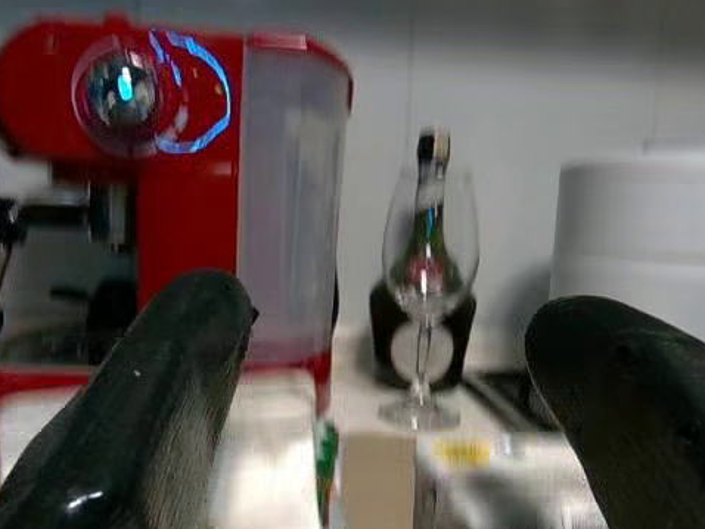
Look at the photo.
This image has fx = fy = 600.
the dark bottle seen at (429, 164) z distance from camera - 50.5cm
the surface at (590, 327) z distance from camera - 8.5cm
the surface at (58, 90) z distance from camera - 36.9cm
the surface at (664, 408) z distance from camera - 6.7cm
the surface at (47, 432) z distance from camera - 6.1cm
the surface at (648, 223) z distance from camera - 41.6cm
